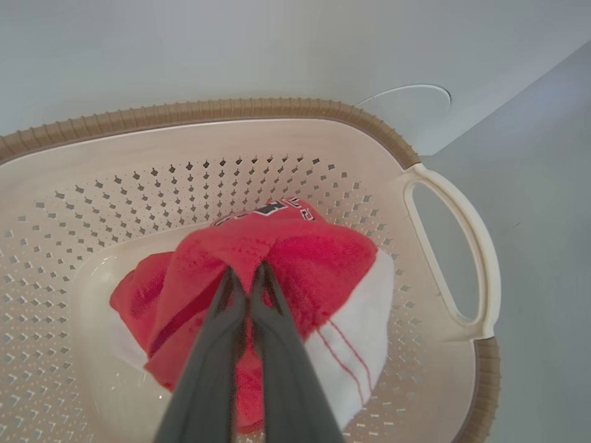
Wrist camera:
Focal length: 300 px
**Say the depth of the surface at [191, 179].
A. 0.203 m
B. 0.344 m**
A

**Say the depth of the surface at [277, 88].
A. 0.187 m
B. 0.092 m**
A

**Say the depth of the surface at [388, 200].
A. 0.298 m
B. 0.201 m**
B

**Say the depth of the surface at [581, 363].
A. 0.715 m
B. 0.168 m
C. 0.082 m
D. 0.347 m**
D

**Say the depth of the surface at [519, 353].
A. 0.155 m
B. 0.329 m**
B

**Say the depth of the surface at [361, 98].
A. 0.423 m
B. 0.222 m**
B

